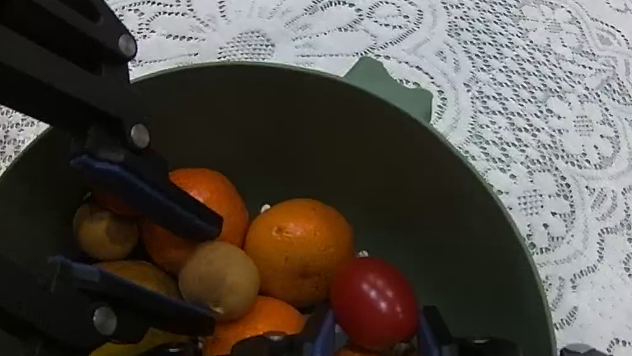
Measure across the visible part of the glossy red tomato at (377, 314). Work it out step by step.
Actual size ≈ 3.0 cm
Edges: (355, 258), (390, 346)
Size in pixels = √((390 - 355)² + (346 - 258)²) = 95 px
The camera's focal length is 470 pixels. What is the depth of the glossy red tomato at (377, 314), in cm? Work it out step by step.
Distance = focal length × actual size / size in pixels = 470 × 3.0 / 95 = 14.8 cm
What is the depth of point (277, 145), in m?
0.17
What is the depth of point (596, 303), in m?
0.22
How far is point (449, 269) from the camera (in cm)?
16.4
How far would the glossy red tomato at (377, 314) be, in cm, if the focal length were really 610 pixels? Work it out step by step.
Distance = focal length × actual size / size in pixels = 610 × 3.0 / 95 = 19.3 cm
